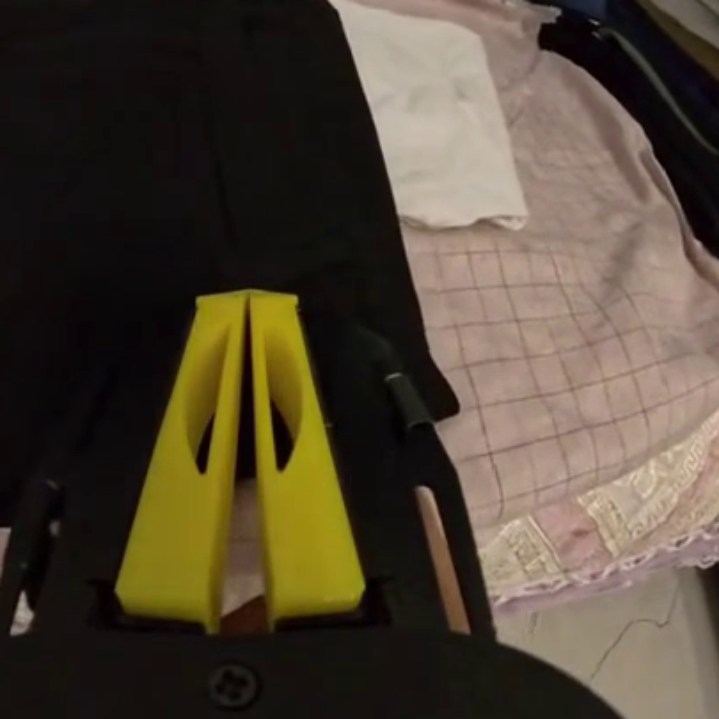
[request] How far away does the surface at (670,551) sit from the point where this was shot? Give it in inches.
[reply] 18.1 in.
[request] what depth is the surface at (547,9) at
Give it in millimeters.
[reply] 817 mm.
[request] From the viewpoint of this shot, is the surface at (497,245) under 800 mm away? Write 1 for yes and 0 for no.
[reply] 1
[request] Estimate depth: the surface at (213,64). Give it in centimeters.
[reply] 33.4 cm.
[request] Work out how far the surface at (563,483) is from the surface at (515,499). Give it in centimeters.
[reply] 4.0 cm.
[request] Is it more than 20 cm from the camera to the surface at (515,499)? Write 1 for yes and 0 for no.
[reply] 1
